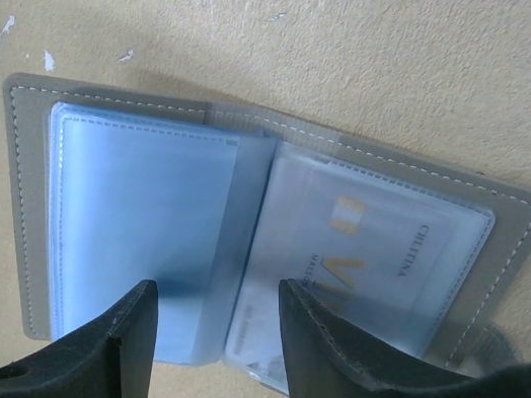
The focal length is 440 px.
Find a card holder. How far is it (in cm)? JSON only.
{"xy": [319, 228], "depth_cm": 13.6}
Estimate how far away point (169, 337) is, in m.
0.165
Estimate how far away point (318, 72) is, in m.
0.126
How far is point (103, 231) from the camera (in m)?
0.140
